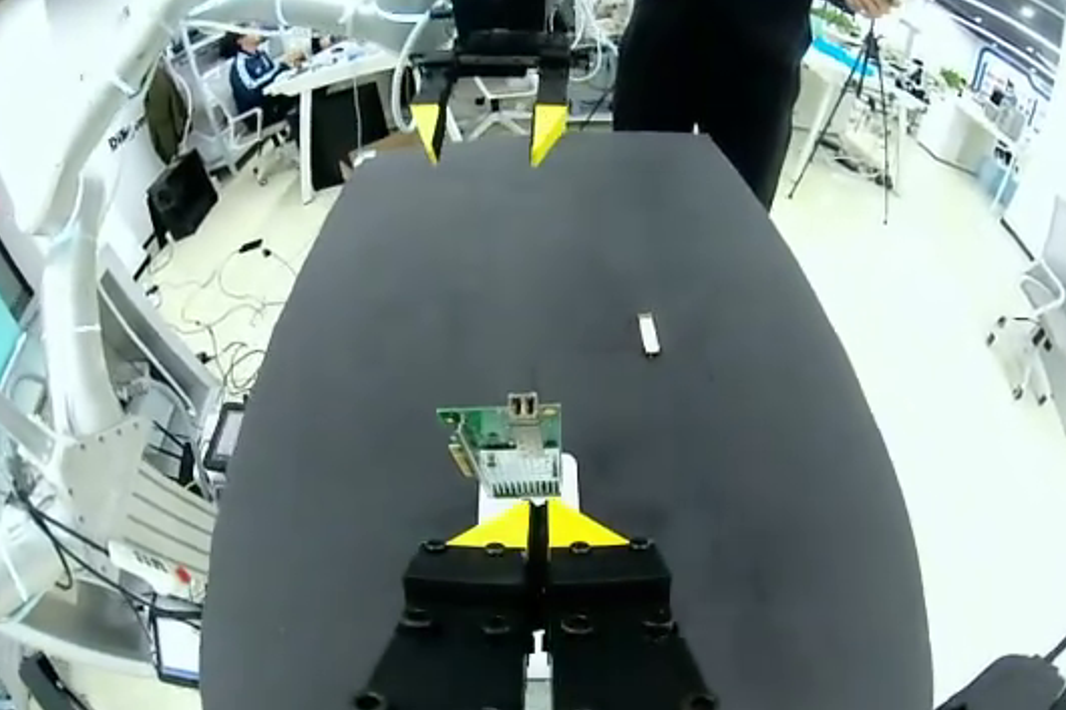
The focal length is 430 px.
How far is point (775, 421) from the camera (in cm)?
35.3
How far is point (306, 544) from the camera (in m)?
0.306
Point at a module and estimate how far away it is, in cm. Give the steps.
Location: (507, 445)
Edge pixels: (448, 448), (559, 444)
Size in the image = √((559 - 448)² + (448 - 444)²) = 111 px
True size ≈ 6.7 cm
Distance = focal length · true size / size in the image = 430 · 6.7 / 111 = 26.0 cm
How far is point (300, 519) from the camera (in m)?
0.320
